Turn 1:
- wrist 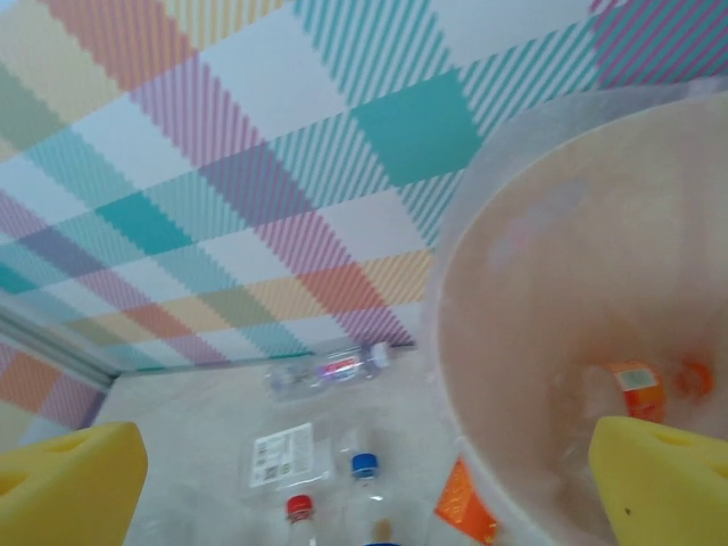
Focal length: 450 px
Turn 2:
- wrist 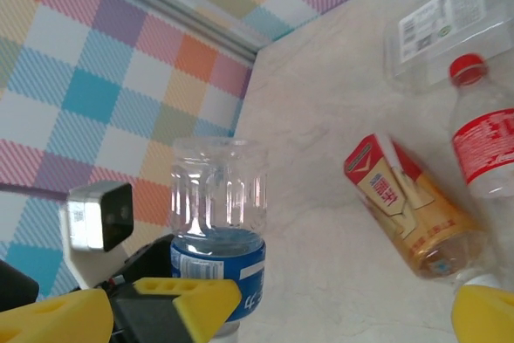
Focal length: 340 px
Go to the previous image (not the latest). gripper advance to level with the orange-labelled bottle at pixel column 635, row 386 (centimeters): 22.3
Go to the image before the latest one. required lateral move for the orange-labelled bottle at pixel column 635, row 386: right
